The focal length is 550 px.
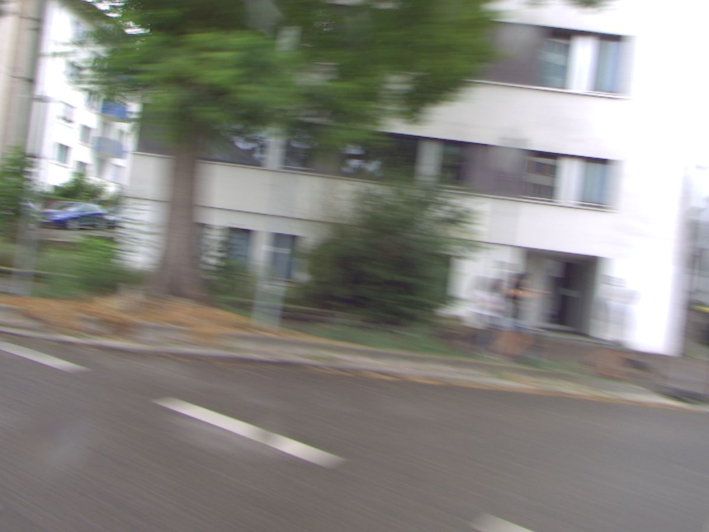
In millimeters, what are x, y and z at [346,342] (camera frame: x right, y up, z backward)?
(-129, -1183, -8980)

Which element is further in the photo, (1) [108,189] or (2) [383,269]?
(1) [108,189]

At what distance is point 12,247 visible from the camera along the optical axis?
524 inches

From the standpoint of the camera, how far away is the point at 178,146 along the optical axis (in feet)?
22.4

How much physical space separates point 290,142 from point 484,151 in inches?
358

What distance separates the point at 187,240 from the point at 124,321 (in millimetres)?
1451

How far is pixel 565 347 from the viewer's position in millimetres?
14244

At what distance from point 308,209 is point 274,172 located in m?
1.44

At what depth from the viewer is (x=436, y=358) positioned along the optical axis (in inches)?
320

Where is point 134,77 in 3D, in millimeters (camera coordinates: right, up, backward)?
(-2614, 2156, -6644)

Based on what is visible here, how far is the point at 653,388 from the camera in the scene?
10.0m

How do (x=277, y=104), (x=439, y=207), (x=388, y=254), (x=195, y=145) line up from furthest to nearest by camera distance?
(x=439, y=207), (x=388, y=254), (x=195, y=145), (x=277, y=104)

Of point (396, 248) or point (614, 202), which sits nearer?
point (396, 248)

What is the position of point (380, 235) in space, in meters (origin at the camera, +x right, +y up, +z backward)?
(0.57, 0.63, -11.99)

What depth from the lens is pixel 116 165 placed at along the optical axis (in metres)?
46.0

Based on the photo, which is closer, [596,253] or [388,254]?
[388,254]

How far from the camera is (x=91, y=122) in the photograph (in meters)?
41.9

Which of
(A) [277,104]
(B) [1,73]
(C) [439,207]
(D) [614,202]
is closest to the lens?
(A) [277,104]

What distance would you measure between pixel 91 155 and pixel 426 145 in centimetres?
3474

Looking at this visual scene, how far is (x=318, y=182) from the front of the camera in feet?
52.1

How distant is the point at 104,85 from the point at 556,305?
1928cm

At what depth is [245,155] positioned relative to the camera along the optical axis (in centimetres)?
2305

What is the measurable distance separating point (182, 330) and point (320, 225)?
8.97 meters
